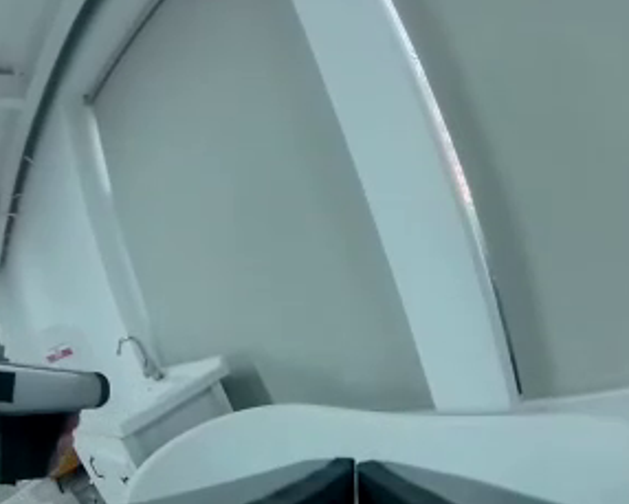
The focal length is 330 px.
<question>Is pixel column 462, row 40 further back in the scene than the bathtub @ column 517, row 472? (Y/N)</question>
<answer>Y</answer>
